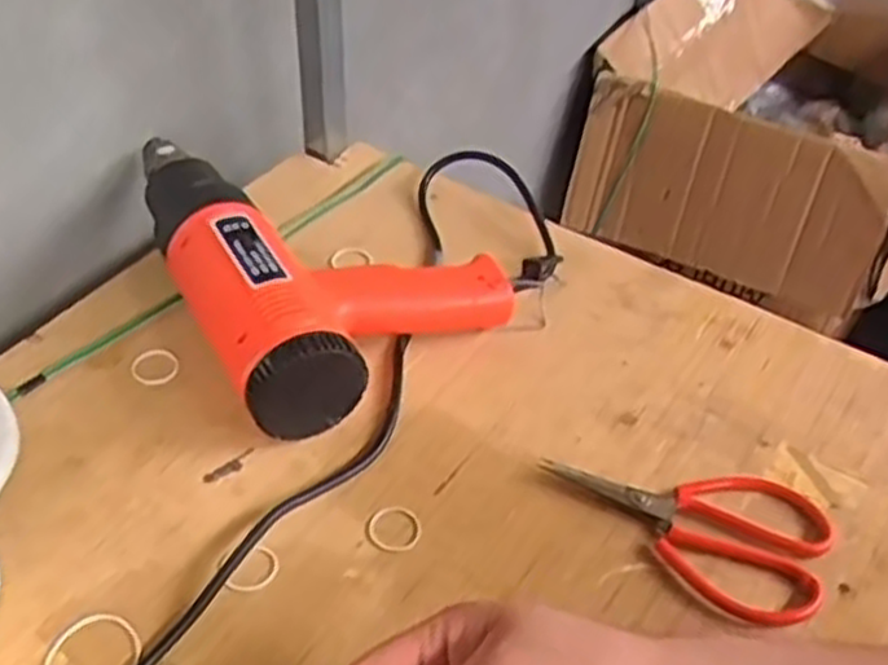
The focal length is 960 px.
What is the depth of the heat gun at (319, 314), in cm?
63.3
